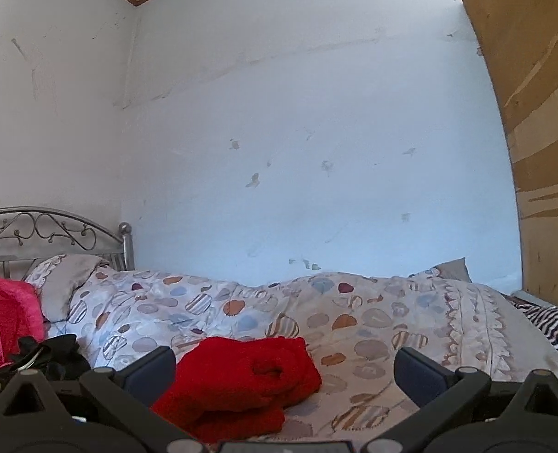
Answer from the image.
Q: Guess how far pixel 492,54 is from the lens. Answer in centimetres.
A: 135.1 cm
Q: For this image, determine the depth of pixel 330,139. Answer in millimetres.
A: 1757 mm
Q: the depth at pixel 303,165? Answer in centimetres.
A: 179.6 cm
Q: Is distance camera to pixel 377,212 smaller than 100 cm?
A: nope
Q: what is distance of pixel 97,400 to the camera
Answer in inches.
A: 2.5 in
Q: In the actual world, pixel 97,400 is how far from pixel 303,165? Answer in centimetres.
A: 177.9 cm
